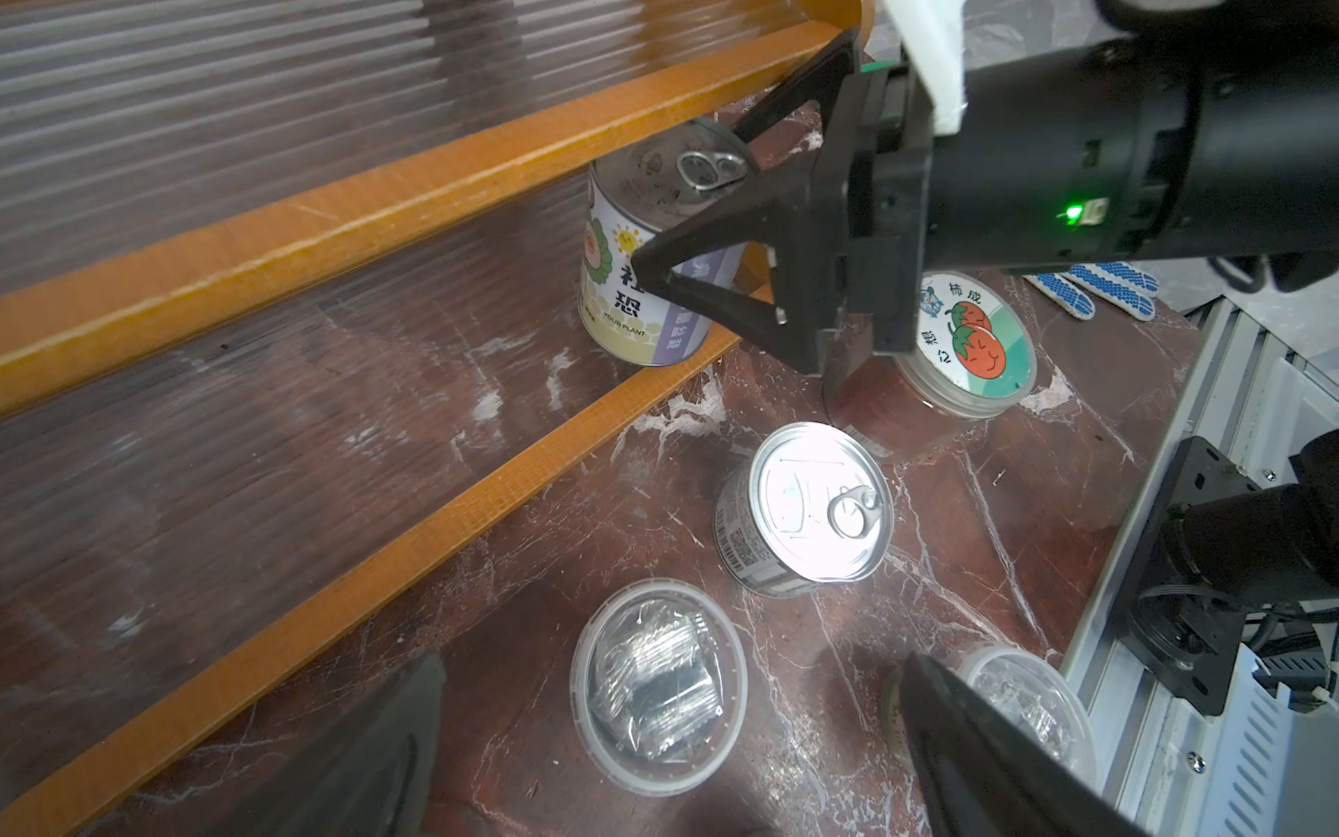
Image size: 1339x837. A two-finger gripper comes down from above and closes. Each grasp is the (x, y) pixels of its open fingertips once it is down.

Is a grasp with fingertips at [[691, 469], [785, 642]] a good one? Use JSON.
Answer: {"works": false, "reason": "slips"}

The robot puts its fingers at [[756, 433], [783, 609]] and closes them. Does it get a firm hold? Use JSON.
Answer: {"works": true}

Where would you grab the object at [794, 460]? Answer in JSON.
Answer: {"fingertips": [[752, 441], [842, 600]]}

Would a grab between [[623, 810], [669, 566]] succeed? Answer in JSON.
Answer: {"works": true}

